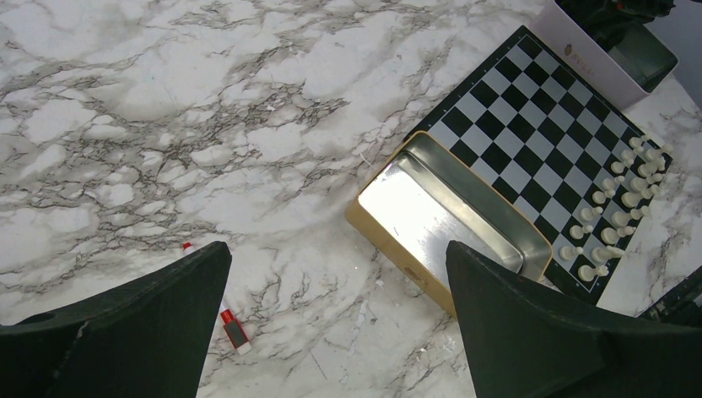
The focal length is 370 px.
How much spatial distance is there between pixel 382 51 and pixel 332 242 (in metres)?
0.260

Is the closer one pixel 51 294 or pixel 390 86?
pixel 51 294

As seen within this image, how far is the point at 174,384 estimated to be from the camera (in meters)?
0.102

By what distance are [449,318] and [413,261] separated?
8.1 cm

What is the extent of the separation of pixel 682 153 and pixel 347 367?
0.583 metres

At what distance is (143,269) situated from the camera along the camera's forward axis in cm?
32.5

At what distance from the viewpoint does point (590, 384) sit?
0.061 metres

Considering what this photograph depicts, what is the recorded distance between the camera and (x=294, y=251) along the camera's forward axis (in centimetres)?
36.0

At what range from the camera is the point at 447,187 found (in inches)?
16.38

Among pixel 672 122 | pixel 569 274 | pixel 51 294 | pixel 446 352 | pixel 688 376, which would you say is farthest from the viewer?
pixel 672 122

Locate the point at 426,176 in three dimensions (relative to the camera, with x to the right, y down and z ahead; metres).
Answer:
(0.086, -0.026, 0.418)

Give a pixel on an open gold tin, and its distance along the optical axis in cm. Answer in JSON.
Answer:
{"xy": [440, 220], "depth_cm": 40.5}

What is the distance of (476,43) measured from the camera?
51.4 centimetres

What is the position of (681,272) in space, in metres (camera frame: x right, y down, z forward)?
(0.428, 0.095, 0.463)

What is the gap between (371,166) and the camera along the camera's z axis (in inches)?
16.19

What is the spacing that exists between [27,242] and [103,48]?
0.210m

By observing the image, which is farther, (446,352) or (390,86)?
(390,86)

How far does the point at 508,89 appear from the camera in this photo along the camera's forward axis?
47.5cm
